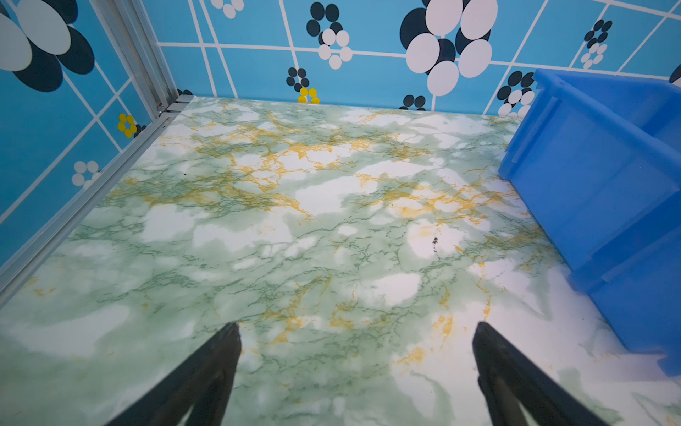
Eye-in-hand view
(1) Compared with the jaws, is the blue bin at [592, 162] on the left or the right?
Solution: right
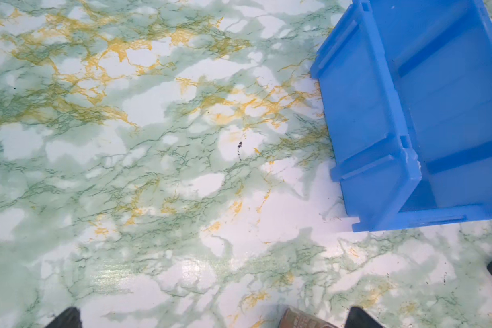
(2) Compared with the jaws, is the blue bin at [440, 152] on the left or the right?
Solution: right
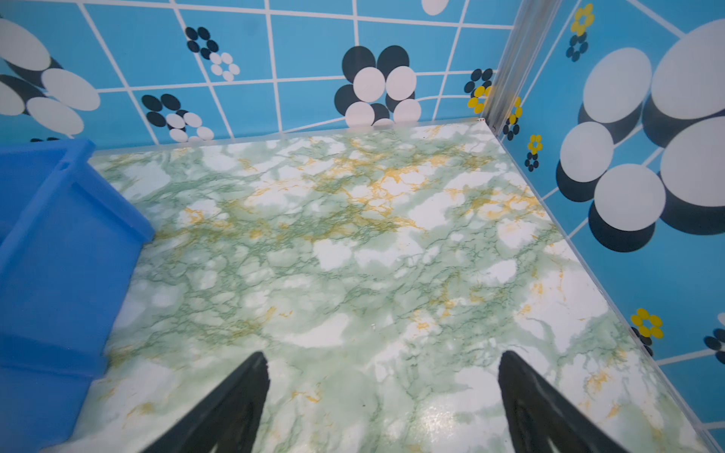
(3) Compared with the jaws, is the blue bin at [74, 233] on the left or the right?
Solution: left
